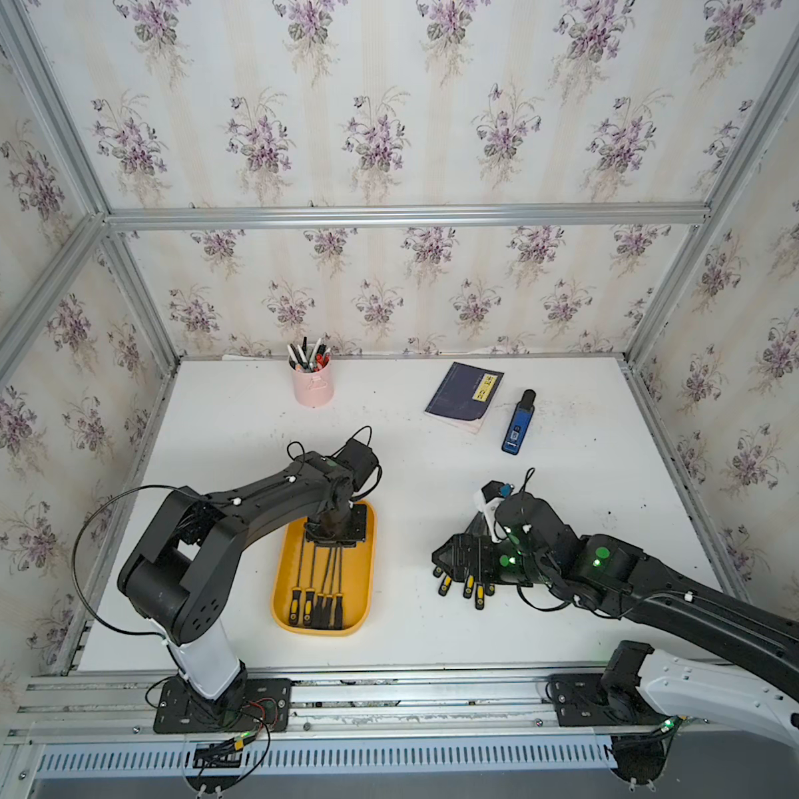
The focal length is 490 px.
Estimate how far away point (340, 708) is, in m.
0.754
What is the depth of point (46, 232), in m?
0.824
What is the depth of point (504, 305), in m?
1.174
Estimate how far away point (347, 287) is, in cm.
112.6
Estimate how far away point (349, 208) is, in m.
0.977
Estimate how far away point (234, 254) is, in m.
1.049
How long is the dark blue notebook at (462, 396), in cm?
19.2
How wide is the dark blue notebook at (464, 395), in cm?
12.8
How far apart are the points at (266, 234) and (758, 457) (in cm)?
104.5
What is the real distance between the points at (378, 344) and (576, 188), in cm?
55.9
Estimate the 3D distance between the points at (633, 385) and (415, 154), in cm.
76.3
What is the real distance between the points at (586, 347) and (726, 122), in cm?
54.7
